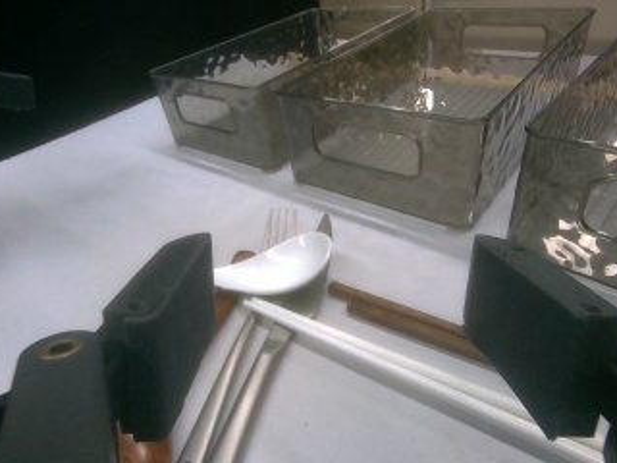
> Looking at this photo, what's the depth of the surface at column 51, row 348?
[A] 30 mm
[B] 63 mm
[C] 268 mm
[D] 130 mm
[B] 63 mm
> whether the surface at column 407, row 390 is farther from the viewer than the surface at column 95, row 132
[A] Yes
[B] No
[B] No
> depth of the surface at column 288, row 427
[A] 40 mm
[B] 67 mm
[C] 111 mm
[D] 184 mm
[D] 184 mm
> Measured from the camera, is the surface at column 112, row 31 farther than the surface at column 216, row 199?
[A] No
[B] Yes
[B] Yes
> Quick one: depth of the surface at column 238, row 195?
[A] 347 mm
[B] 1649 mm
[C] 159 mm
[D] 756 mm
[A] 347 mm
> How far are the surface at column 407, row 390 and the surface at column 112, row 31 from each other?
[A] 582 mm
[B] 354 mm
[A] 582 mm
